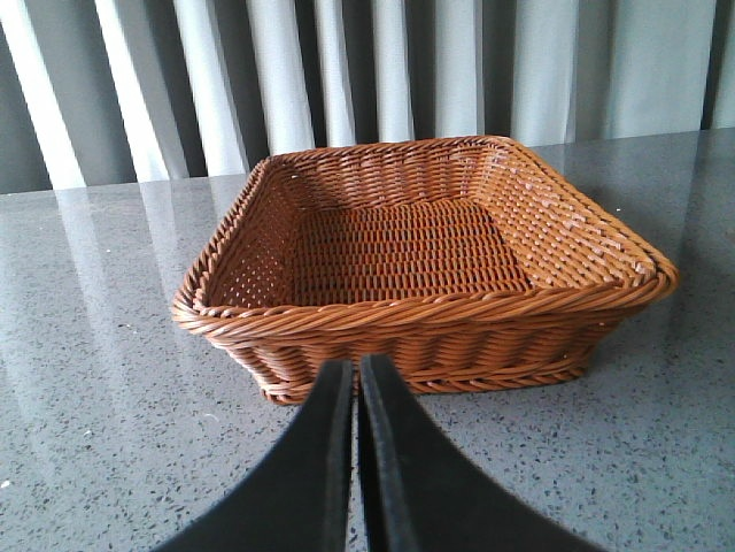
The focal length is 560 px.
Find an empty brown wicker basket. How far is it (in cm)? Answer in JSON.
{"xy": [425, 304], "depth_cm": 25.8}
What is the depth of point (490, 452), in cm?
26.5
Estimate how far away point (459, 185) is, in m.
0.558
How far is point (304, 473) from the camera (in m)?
0.072
